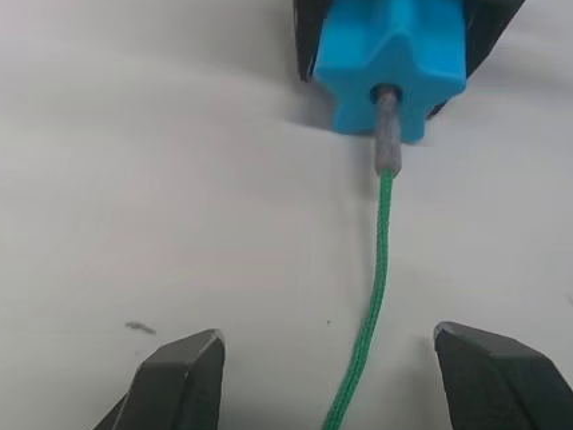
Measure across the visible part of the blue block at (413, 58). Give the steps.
Physical size: about 3.2 cm
Endpoints: (320, 46), (465, 66)
Size in the image = sqrt((465 - 320)^2 + (66 - 46)^2) = 146 px
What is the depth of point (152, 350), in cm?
10.3
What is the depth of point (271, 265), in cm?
11.3
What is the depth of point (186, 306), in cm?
10.8
